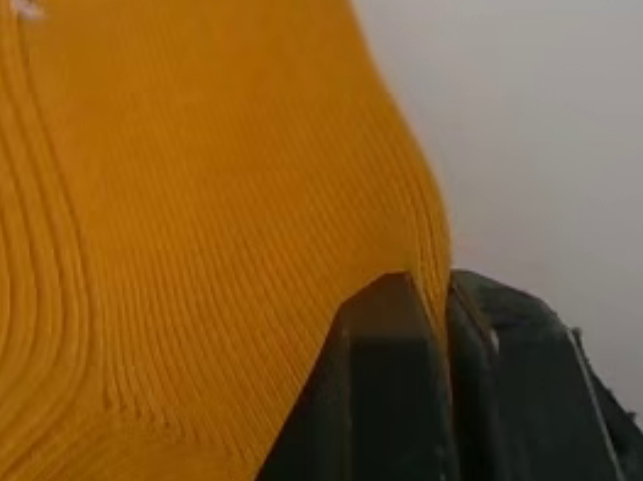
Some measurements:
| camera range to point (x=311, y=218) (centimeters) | 10.6 |
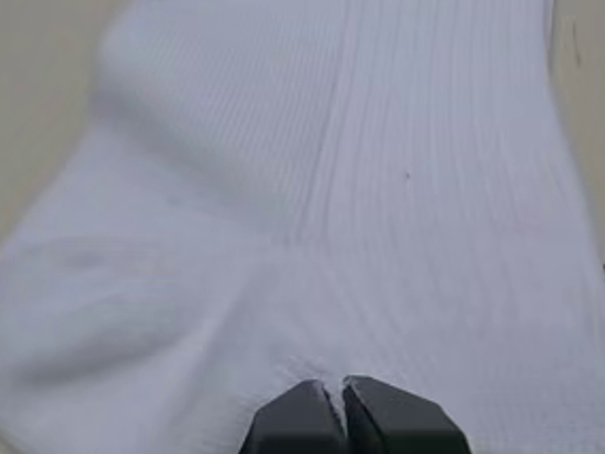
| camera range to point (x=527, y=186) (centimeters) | 12.9 |
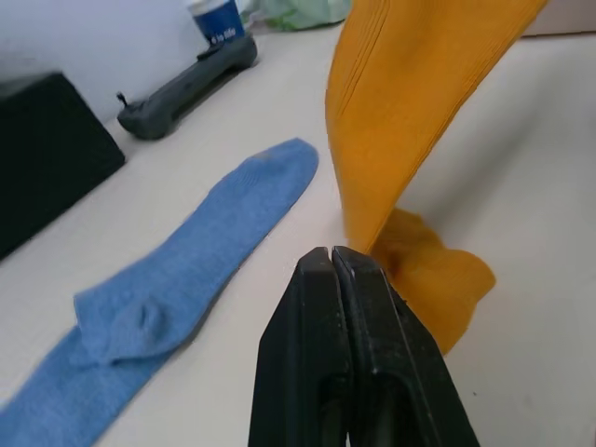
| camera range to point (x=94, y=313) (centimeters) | 22.0 |
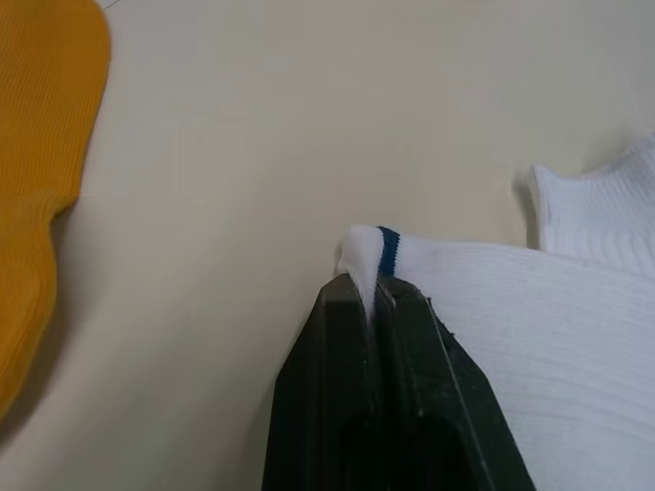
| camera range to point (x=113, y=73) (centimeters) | 16.0 |
